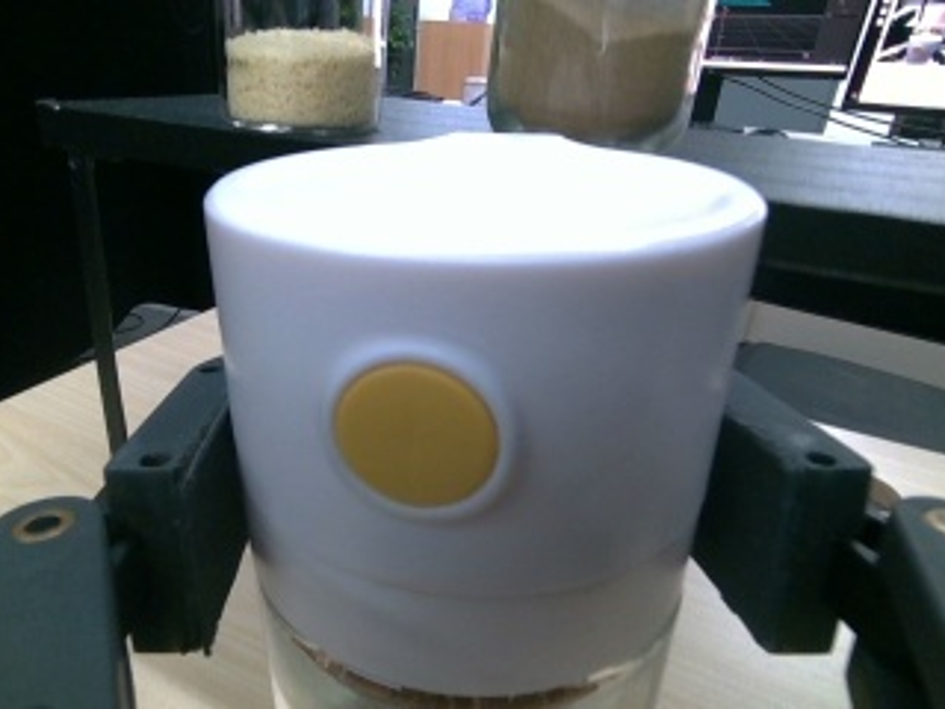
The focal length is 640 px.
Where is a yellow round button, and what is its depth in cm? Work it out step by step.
Pixel: (417, 426)
Endpoints: (359, 375), (474, 490)
Apparent span = sqrt((474 - 359)^2 + (490 - 375)^2) = 163 px
True span: about 1.5 cm
Distance = focal length * true span / apparent span = 640 * 1.5 / 163 = 5.9 cm
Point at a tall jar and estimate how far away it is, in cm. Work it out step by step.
Pixel: (302, 45)
Endpoints: (225, 67), (382, 67)
Apparent span = 382 - 225 = 157 px
True span: about 5.3 cm
Distance = focal length * true span / apparent span = 640 * 5.3 / 157 = 21.6 cm
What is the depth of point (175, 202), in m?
1.568
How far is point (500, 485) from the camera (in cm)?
5.9
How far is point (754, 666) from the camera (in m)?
0.291
